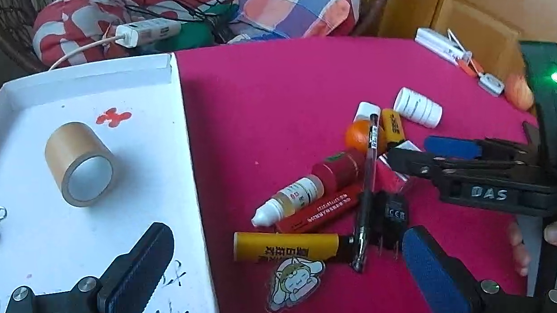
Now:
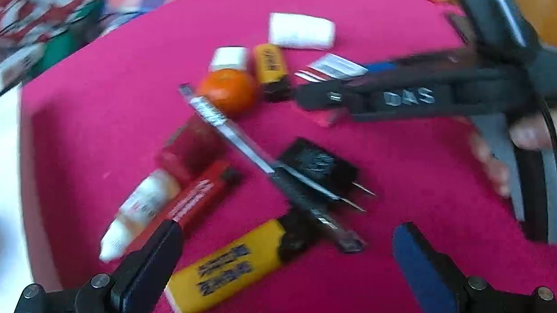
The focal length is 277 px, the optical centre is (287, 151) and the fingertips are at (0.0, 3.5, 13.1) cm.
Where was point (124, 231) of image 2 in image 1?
[279, 209]
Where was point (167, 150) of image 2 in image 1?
[325, 163]
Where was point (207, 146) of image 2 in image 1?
[352, 172]
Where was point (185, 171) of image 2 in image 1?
[335, 183]
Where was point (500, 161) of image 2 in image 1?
[526, 248]
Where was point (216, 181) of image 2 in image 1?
[352, 198]
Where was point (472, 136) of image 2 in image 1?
[511, 225]
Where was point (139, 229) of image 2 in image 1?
[291, 211]
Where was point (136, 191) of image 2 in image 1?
[296, 183]
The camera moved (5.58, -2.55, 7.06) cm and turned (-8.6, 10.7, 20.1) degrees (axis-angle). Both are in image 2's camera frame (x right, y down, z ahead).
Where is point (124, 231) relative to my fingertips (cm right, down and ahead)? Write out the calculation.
Match in image 1: (279, 209)
Lens distortion: too large to triangulate
Depth ≈ 12.3 cm
Right of the camera ≈ -8.5 cm
Down from the camera ≈ 4.2 cm
From the fingertips = (right, down, depth) - fingertips = (-8.5, 4.2, 12.3) - (0.0, 3.5, 13.1) = (-8.5, 0.7, -0.8) cm
Between the fingers? no
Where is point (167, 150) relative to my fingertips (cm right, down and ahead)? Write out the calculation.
Match in image 1: (325, 163)
Lens distortion: too large to triangulate
Depth ≈ 14.7 cm
Right of the camera ≈ -6.8 cm
Down from the camera ≈ -0.1 cm
From the fingertips = (right, down, depth) - fingertips = (-6.8, -0.1, 14.7) - (0.0, 3.5, 13.1) = (-6.8, -3.6, 1.6) cm
Between the fingers? no
